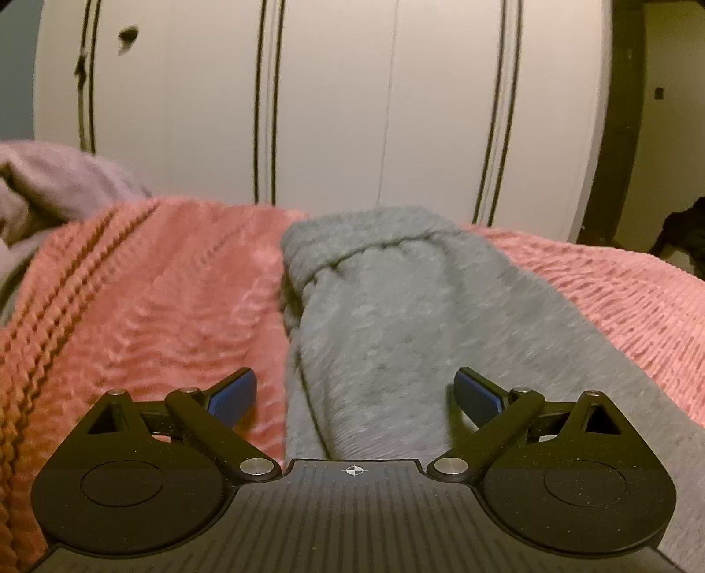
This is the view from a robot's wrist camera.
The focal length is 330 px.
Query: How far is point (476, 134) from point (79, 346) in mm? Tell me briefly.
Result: Just about 1153 mm.
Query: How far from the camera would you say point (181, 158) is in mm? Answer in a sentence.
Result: That's 960 mm.
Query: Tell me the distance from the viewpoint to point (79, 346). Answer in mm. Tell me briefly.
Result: Depth: 180 mm.
